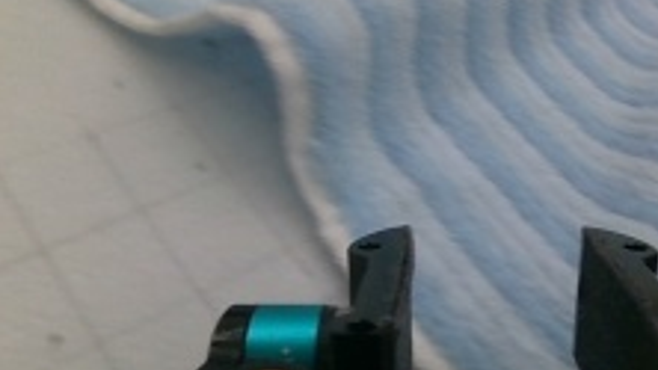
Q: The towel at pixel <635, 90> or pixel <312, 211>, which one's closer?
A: Pixel <312, 211>.
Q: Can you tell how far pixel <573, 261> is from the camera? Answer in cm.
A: 14.2 cm.
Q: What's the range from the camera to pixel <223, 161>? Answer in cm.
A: 15.1 cm.
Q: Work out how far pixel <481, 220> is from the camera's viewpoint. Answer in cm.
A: 14.6 cm.
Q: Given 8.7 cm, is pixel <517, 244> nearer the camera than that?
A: No.
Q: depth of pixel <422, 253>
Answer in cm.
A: 13.9 cm.
